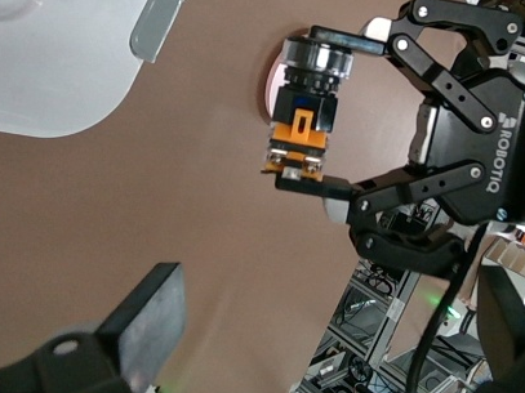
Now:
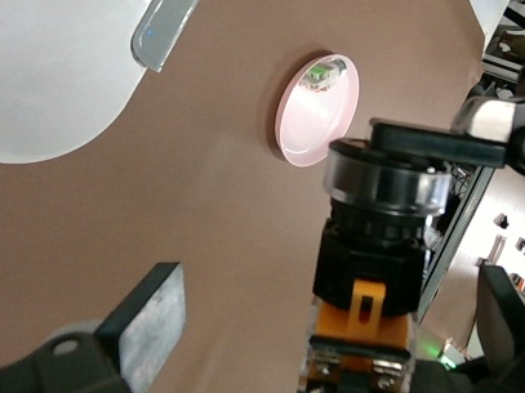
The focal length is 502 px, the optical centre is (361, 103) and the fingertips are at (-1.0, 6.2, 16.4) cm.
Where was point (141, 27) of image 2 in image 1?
[136, 29]
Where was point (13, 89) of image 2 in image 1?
[42, 83]
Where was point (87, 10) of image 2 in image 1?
[94, 21]
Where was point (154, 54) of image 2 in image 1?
[148, 49]
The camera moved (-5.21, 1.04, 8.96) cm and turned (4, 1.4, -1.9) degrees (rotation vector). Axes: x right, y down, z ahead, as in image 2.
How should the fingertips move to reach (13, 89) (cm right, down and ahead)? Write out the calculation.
In image 1: (42, 83)
Lens distortion: small
Without the rotation = (42, 83) rotated by (-4, -1.4, 1.9) degrees = (25, 107)
Disparity in y = 107 - 89 = 18 px
Pixels from centre = 107 - 103 = 4 px
Depth = (focal length * move down - pixels from centre * move ahead) / disparity = (502 * 1.04 - 4 * 8.96) / 18 = (522.08 - 35.84) / 18 = 486.24 / 18 = 27.0 cm
Right of the camera ≈ -19.0 cm
Down from the camera ≈ -0.8 cm
Offset = (right, down, depth) - fingertips = (-19.0, -0.8, 27.0) - (-1.0, 6.2, 16.4) = (-18.0, -7.0, 10.6) cm
If I closed now, would that point be between the fingertips? no
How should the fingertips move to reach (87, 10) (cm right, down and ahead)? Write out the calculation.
In image 1: (94, 21)
Lens distortion: small
Without the rotation = (94, 21) rotated by (-4, -1.4, 1.9) degrees = (83, 47)
Disparity in y = 47 - 10 = 37 px
Pixels from centre = 47 - 103 = -56 px
Depth = (focal length * move down - pixels from centre * move ahead) / disparity = (502 * 1.04 - (-56) * 8.96) / 37 = (522.08 - (-501.76)) / 37 = 1023.84 / 37 = 27.7 cm
Right of the camera = (x - centre x) * depth / focal length = (87 - 361) * 27.7 / 502 = -15.1 cm
Down from the camera = (y - centre y) * depth / focal length = (10 - 103) * 27.7 / 502 = -5.1 cm
Offset = (right, down, depth) - fingertips = (-15.1, -5.1, 27.7) - (-1.0, 6.2, 16.4) = (-14.1, -11.3, 11.3) cm
If I closed now, would that point be between the fingertips? no
